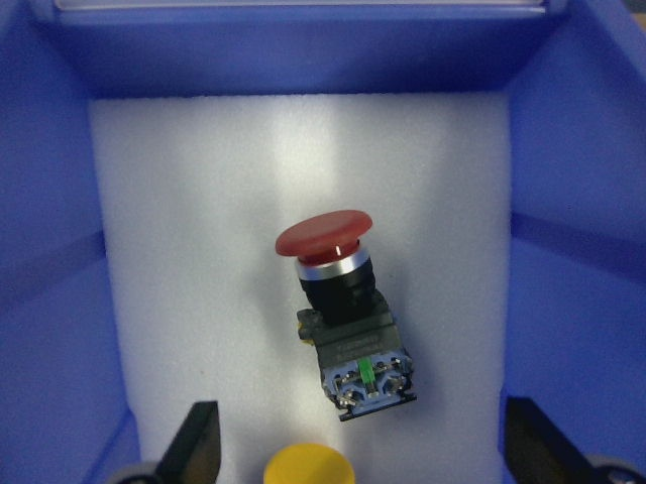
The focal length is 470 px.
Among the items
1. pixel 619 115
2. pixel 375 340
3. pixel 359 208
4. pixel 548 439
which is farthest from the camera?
pixel 359 208

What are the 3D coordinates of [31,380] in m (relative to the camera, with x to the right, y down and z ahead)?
(-0.087, 0.041, 0.139)

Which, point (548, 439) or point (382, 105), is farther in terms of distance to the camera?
point (382, 105)

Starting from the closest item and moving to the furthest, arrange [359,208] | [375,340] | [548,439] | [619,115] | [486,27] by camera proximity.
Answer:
[548,439]
[619,115]
[486,27]
[375,340]
[359,208]

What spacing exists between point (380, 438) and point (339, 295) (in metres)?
0.09

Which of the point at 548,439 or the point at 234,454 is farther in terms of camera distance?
the point at 234,454

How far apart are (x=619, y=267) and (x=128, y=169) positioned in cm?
18.2

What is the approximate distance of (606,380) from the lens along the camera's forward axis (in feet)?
0.50

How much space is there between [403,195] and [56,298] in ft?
0.45

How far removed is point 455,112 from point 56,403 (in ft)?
0.61

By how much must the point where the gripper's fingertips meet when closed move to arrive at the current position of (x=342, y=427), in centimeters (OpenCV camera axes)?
(-0.3, 3.0, 6.2)

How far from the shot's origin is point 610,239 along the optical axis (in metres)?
0.15

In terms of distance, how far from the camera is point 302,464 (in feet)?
0.67

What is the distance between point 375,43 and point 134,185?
0.11 meters

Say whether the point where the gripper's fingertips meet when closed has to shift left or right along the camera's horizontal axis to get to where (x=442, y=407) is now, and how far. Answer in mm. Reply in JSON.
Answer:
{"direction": "right", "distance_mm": 44}

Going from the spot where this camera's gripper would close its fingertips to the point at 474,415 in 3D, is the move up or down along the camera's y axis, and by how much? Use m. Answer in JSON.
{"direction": "down", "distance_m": 0.026}

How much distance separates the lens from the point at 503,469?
230mm

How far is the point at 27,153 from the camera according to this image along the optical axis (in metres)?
0.14

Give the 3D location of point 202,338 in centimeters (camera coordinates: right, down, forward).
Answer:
(-5.5, 4.3, 20.9)

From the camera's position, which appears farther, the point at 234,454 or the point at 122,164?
the point at 234,454

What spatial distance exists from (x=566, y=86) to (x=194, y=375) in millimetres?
189

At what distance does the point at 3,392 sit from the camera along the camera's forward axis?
0.12 m

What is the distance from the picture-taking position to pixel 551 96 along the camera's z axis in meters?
0.17

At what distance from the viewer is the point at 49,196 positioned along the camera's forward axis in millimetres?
154

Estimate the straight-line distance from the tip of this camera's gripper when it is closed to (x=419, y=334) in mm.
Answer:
66

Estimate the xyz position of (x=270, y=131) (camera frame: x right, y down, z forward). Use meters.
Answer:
(-0.023, -0.046, 0.195)

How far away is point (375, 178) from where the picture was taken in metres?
0.20
